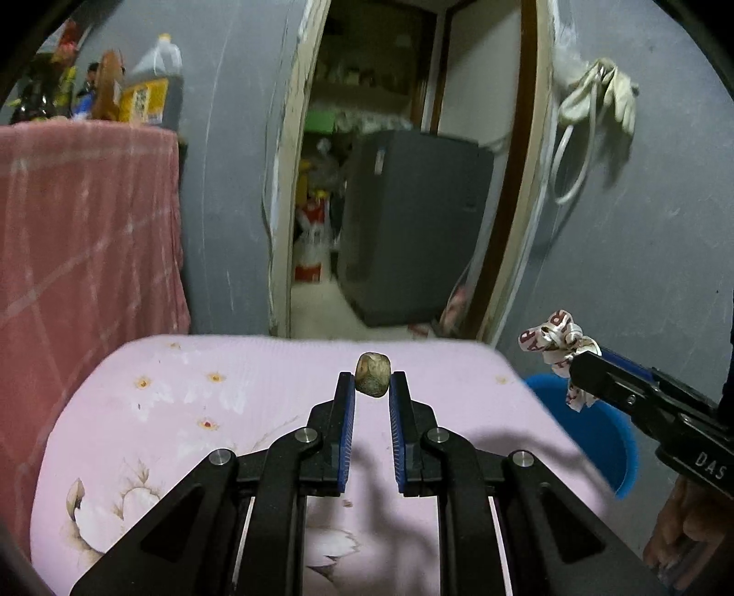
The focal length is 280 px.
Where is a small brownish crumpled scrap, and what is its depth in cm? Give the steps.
Position in the image: (373, 379)
Opposite edges: (369, 395), (376, 352)
Size in pixels = √((376 − 369)² + (395 − 352)²) = 44 px
True size ≈ 1.9 cm
Distance from the camera = focal length × true size ÷ size in pixels = 280 × 1.9 ÷ 44 = 12.1 cm
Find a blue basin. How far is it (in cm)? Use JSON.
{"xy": [592, 431], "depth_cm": 35.9}
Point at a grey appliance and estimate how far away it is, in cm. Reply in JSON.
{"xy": [413, 225], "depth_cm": 105.6}
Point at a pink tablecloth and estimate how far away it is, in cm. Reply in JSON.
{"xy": [230, 413], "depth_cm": 18.6}
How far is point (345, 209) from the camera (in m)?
1.394
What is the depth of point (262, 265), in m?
0.617
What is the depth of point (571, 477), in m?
0.152
